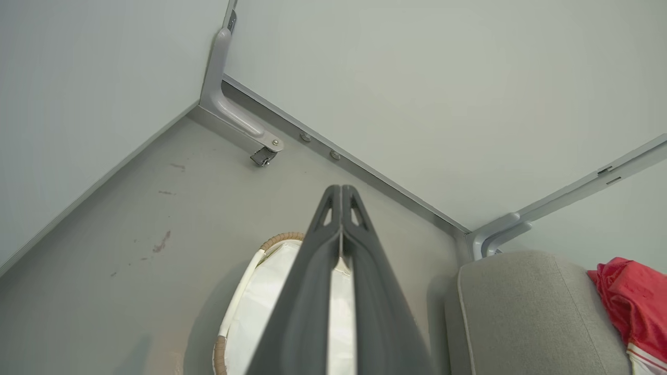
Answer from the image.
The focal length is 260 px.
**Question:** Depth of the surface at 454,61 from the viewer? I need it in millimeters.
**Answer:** 529 mm

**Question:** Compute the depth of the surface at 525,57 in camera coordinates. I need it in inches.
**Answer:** 19.6 in

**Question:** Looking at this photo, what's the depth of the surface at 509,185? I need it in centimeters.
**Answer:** 71.9 cm

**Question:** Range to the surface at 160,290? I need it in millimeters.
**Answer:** 400 mm

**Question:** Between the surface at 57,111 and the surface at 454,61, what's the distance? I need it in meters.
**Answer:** 0.631 m

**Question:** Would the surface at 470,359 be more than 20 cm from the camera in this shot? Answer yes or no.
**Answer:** yes

